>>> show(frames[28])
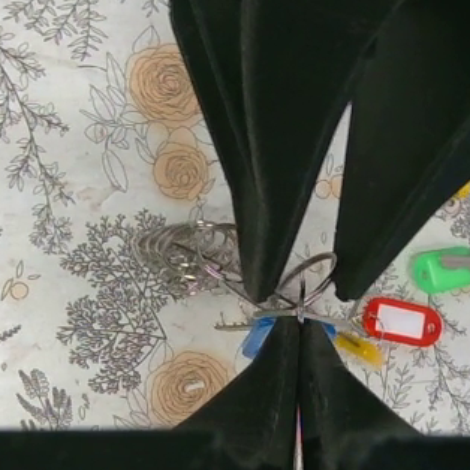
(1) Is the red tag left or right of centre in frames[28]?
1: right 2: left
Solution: 1
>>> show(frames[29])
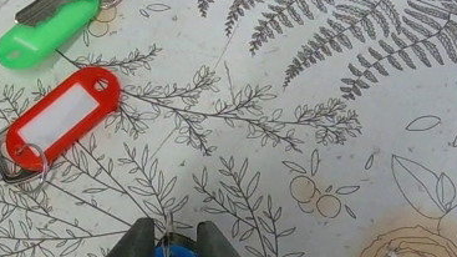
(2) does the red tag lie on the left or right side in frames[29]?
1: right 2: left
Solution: 2
